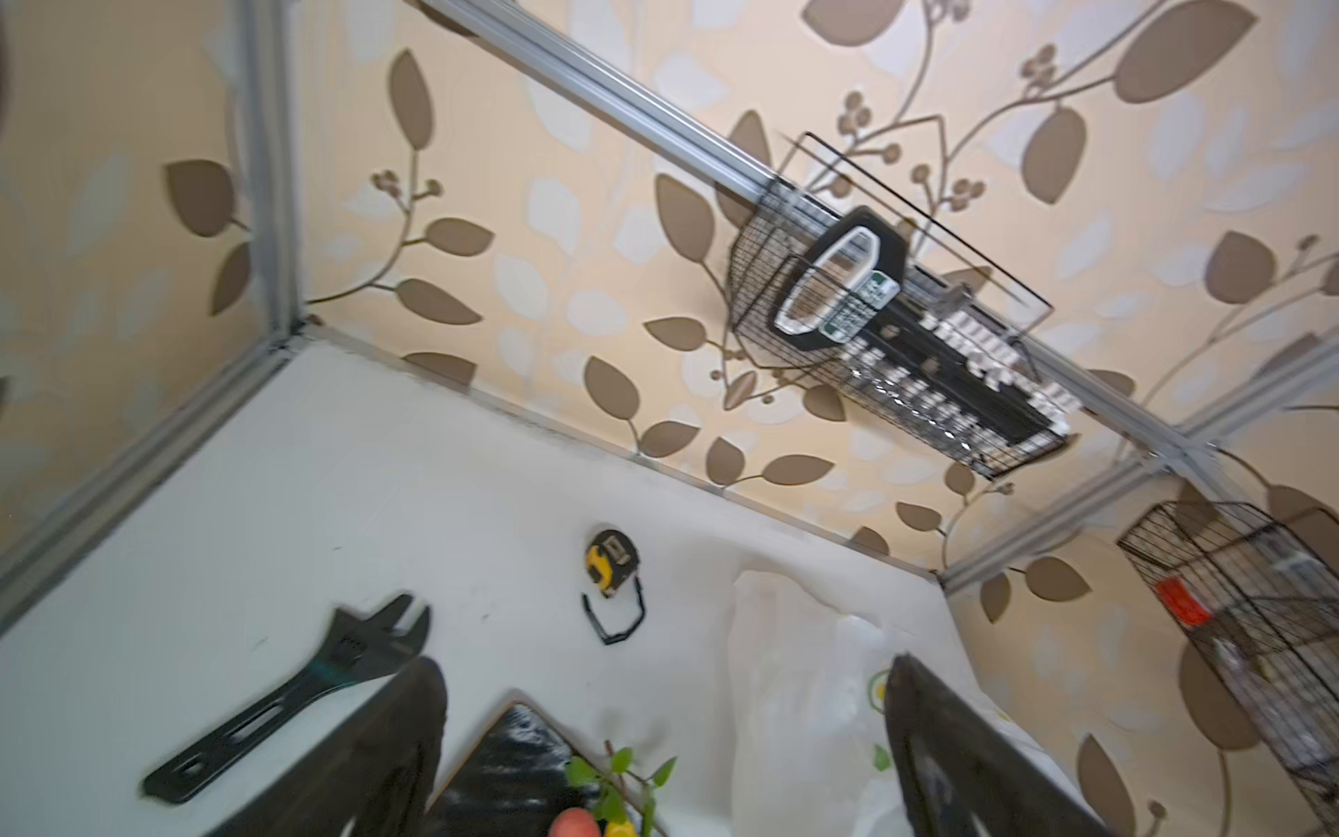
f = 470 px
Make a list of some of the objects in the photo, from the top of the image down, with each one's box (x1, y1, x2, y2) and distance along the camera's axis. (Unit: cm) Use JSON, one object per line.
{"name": "black wire basket", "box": [727, 177, 1068, 480], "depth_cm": 45.7}
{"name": "yellow tape measure", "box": [582, 529, 646, 646], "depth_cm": 56.8}
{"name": "white plastic bag", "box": [727, 571, 912, 837], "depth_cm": 41.0}
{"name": "red object", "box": [1154, 578, 1213, 627], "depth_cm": 55.2}
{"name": "black adjustable wrench", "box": [142, 594, 430, 804], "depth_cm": 41.3}
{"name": "green leafy plant", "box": [565, 741, 676, 837], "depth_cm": 39.9}

